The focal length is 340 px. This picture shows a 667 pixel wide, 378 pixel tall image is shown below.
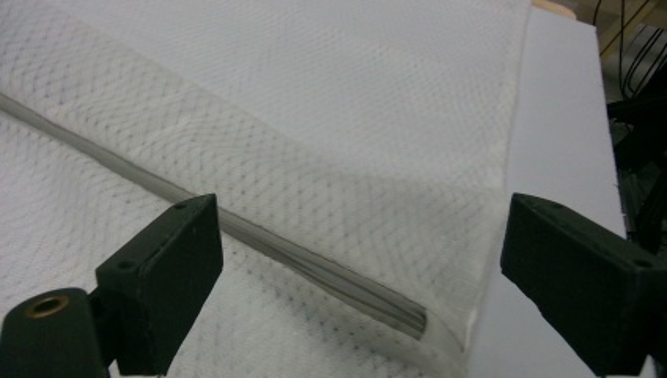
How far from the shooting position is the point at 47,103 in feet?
0.628

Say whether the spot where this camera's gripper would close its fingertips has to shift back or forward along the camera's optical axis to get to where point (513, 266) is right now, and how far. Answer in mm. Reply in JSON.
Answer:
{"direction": "back", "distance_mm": 22}

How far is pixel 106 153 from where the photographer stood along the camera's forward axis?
183 millimetres

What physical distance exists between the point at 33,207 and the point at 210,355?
4.54 inches

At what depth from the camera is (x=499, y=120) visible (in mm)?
247

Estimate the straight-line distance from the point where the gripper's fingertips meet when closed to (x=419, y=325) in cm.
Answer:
7.2

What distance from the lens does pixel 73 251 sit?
156 millimetres

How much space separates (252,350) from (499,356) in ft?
0.352

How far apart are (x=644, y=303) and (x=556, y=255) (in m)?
0.017

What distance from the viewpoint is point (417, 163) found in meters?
0.210

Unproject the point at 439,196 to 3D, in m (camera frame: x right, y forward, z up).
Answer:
(0.062, 0.197, -0.004)

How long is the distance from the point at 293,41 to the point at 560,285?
0.252 metres

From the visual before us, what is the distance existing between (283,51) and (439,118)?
128 mm

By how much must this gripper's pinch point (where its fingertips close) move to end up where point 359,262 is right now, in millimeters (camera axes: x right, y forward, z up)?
(4, 49, -28)

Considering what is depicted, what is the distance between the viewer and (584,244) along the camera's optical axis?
7.1 cm

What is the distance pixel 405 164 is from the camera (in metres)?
0.208

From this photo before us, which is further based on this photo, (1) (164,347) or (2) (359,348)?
(2) (359,348)

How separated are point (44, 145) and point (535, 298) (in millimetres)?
234

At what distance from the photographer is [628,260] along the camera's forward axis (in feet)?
0.210

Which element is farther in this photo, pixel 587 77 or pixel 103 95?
pixel 587 77

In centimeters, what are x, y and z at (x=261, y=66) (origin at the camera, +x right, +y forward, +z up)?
(-5.1, 24.5, 8.8)

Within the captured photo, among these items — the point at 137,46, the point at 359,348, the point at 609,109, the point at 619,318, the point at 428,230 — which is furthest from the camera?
the point at 609,109

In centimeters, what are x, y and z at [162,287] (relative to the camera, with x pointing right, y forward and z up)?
(-3.4, 6.8, -2.0)

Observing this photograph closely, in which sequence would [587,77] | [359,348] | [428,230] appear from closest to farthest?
[359,348], [428,230], [587,77]

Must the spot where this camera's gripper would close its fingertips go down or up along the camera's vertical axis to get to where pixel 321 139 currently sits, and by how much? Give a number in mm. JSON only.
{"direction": "up", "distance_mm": 37}

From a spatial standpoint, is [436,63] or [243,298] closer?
[243,298]

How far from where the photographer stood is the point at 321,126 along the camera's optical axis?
0.218 m
